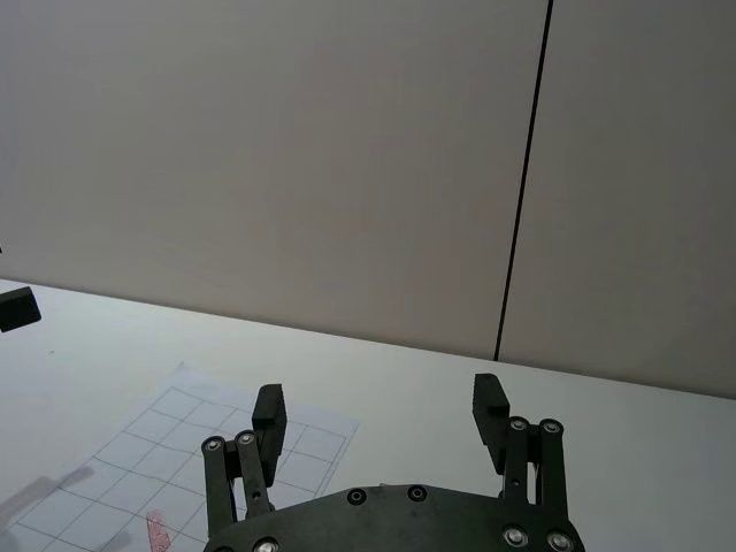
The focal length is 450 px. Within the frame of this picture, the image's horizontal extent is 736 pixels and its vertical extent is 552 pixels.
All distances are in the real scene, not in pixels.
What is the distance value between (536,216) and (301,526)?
43.1 centimetres

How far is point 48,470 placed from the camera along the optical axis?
15.18 inches

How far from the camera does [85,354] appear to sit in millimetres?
532

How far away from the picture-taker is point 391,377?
1.655 feet

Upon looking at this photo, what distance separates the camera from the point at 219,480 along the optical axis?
12.8 centimetres

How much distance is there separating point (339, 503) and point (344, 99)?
1.452 feet

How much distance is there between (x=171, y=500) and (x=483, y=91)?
45.5 cm

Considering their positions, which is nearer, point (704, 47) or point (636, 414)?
point (704, 47)

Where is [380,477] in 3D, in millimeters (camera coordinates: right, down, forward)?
(13, 174, 388)

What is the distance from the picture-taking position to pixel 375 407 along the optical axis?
46.4cm

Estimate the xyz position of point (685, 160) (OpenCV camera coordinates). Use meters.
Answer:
(0.292, -0.106, 0.408)

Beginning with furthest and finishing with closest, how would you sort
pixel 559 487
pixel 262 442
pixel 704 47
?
pixel 704 47 → pixel 262 442 → pixel 559 487

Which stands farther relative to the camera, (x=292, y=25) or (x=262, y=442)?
(x=292, y=25)

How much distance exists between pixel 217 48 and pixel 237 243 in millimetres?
226

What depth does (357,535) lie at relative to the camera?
3.75 inches

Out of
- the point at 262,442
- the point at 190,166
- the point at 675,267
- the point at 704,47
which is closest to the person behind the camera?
the point at 262,442

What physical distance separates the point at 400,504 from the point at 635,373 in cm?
49.8

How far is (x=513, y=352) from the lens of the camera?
0.532 m

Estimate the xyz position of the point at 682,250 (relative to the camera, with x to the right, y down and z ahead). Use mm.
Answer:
(310, -26, 438)

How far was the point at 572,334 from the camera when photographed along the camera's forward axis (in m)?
0.503

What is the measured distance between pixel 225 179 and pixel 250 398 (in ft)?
0.864

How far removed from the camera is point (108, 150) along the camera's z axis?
58.3 centimetres

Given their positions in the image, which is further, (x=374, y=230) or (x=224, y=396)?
(x=374, y=230)
